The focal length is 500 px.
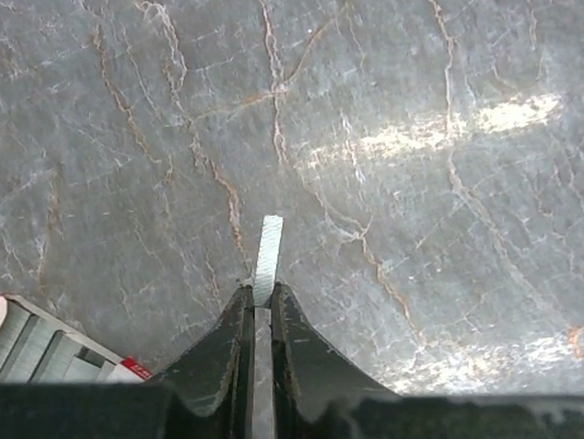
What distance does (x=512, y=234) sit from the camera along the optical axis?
207 millimetres

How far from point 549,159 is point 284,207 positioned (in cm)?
11.1

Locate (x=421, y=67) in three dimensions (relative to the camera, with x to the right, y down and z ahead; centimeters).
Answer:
(5.4, -6.3, 21.1)

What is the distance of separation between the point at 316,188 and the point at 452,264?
64mm

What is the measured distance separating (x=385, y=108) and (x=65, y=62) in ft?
0.458

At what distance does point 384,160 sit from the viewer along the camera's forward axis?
0.687ft

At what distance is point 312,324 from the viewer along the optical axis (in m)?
0.206

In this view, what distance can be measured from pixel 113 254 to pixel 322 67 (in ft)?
0.389

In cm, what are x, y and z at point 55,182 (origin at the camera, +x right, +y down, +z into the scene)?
(-10.3, -1.6, 21.0)

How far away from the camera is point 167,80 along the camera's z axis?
0.212 m

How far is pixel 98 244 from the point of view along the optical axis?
209 mm

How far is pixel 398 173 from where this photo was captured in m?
0.209

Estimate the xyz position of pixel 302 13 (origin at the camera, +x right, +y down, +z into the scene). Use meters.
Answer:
(0.004, -0.087, 0.213)

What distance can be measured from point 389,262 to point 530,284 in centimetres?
5.8

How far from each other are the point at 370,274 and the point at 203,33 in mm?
124

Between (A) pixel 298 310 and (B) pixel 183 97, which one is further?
(B) pixel 183 97

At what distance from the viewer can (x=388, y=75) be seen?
21.1 cm

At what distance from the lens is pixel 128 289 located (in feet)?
0.681

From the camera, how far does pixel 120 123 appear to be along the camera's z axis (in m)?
0.211

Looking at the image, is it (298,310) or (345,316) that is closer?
(298,310)

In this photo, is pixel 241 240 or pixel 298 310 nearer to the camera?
pixel 298 310
